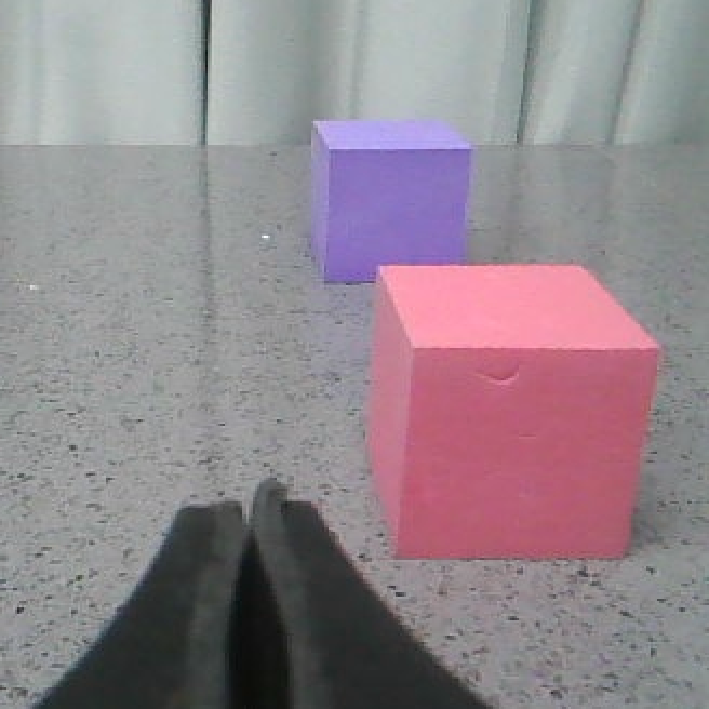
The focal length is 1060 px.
remaining end effector advance to the purple cube at pixel (388, 186) (cm)? Format: JSON
Answer: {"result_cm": 34.3}
is the pink-red cube at pixel (513, 370) more right than the gripper fingers
Format: JSON
Answer: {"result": true}
Tell me the sideways distance I'd have to cover to line up with the purple cube at pixel (388, 186). Use cm. Format: JSON Count right as positive.
Answer: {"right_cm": 6.6}
